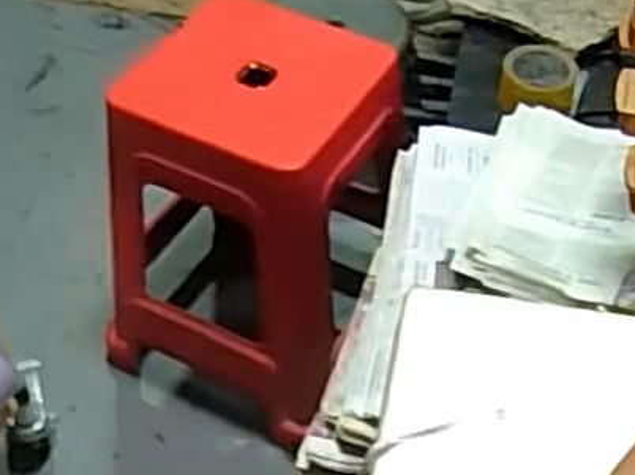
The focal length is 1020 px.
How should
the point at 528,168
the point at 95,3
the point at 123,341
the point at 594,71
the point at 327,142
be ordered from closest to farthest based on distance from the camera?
the point at 528,168, the point at 327,142, the point at 594,71, the point at 123,341, the point at 95,3

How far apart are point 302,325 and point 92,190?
26.90 inches

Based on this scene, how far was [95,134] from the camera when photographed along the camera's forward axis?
6.351 feet

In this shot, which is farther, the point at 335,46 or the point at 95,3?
the point at 95,3

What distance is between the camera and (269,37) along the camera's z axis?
1.26 m

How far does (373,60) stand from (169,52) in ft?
0.83

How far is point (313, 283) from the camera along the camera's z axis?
125.6 centimetres

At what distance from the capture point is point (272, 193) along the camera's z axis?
45.67 inches

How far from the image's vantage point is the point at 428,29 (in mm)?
1962

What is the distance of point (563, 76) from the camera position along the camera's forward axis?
1.24 meters

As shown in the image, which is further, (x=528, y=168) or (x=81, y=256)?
(x=81, y=256)

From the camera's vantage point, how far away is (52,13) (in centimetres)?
211.5

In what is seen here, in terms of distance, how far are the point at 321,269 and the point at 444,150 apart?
0.817ft

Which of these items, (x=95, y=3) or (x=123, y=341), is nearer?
(x=123, y=341)

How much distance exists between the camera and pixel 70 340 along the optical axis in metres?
1.68

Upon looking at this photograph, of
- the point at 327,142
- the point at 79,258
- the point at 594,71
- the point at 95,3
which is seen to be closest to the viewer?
the point at 327,142

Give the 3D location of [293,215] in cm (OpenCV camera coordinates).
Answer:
(-2.8, -2.6, 118.5)

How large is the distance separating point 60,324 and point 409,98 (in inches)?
26.51

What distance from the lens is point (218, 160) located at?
1161mm

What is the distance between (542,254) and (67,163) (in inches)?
46.84

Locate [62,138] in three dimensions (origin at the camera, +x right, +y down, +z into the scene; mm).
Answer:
(-476, -188, 1963)

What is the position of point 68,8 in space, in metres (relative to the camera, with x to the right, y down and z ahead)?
(-0.508, -0.471, 2.139)

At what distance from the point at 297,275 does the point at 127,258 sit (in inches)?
9.87
